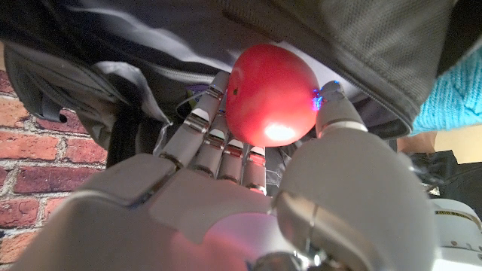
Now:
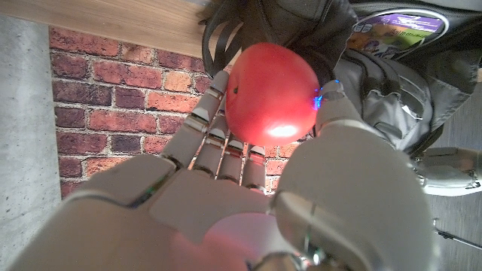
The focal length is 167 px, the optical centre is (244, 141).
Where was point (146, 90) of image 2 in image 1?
out of view
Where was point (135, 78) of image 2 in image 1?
out of view
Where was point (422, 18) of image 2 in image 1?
hidden
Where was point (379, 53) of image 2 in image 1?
hidden
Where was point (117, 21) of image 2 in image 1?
out of view
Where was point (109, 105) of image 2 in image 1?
out of view
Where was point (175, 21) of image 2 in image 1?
out of view
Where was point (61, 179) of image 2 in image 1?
out of view
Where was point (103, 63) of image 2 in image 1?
out of view
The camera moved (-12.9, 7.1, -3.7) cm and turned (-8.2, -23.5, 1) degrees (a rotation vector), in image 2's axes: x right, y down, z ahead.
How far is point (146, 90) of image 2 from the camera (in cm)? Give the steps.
Same point in image 1: out of view, so can't triangulate
Depth by eye ≈ 55.2 cm
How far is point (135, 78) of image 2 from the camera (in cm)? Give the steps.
Same point in image 1: out of view, so can't triangulate
Depth by eye ≈ 53.8 cm
